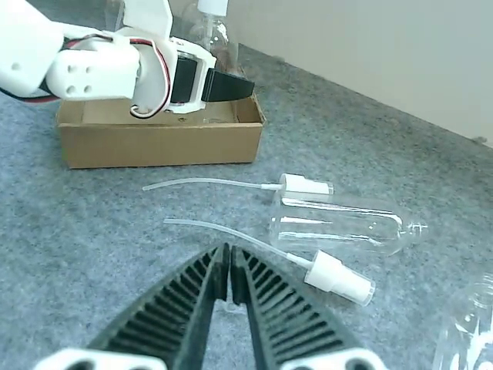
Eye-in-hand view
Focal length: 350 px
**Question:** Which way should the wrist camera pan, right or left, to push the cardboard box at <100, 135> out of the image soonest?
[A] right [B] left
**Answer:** A

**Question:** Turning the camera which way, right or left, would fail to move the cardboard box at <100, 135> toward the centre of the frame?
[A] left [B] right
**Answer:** B

